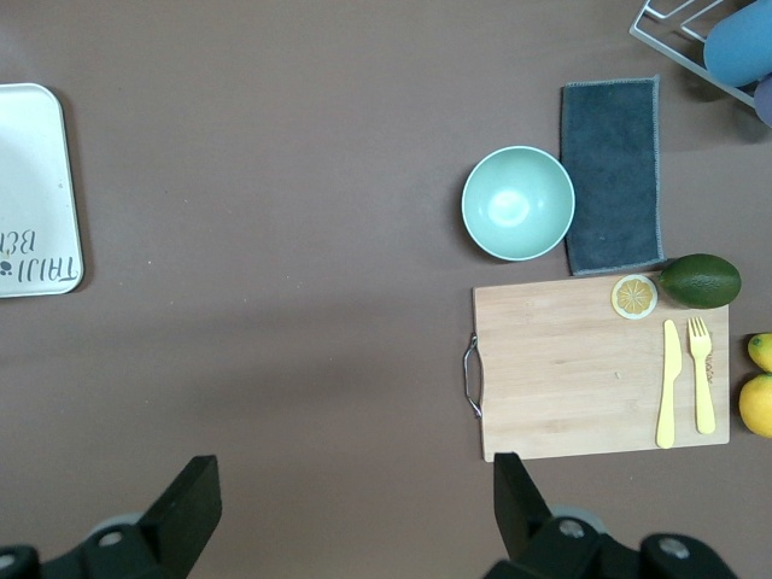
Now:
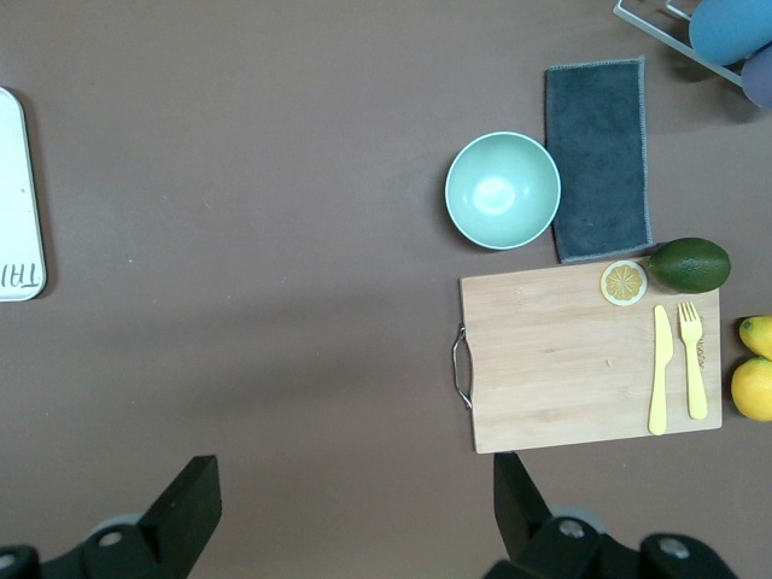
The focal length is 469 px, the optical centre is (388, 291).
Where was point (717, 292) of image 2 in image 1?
[726, 308]
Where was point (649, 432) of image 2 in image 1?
[657, 445]
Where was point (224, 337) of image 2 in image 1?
[240, 339]
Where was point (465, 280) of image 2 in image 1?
[478, 290]
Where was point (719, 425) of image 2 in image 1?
[726, 440]
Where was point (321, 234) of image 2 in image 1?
[338, 241]
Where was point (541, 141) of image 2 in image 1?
[556, 156]
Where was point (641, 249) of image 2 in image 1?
[652, 263]
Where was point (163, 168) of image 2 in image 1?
[185, 172]
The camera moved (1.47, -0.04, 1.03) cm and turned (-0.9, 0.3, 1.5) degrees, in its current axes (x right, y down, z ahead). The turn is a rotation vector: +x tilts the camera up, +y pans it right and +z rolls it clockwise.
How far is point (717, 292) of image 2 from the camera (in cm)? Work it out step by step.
Match in image 1: (726, 308)
Lens distortion: small
With the camera's turn undone = (726, 308) rotated by (0.9, -0.3, -1.5) degrees = (722, 292)
Parallax in x = 722 − 717 = 5 px, too small to triangulate
Depth by eye ≈ 59.3 cm
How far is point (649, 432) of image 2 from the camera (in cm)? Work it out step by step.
Match in image 1: (657, 445)
Lens distortion: small
With the camera's turn undone = (657, 445) rotated by (0.9, -0.3, -1.5) degrees = (656, 429)
Parallax in x = 656 − 649 = 7 px, too small to triangulate
Depth by eye ≈ 61.5 cm
